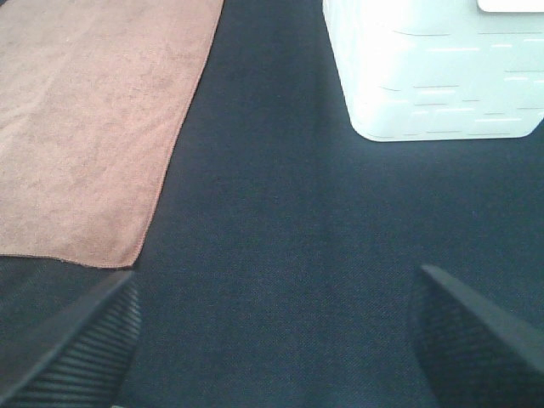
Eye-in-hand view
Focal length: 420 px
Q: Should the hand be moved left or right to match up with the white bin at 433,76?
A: For the white bin at 433,76, it's right.
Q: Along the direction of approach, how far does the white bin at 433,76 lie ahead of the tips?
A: The white bin at 433,76: 11.3 inches.
